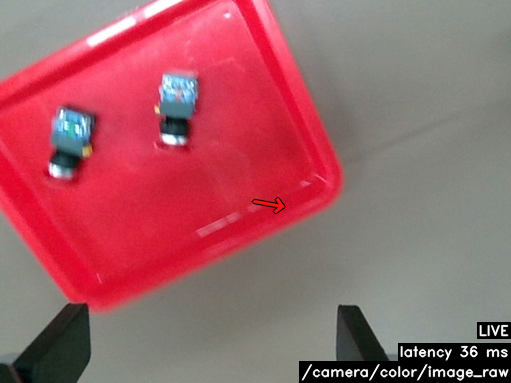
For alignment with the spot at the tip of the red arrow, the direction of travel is right.
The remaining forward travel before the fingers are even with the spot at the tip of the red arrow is 29.5 centimeters.
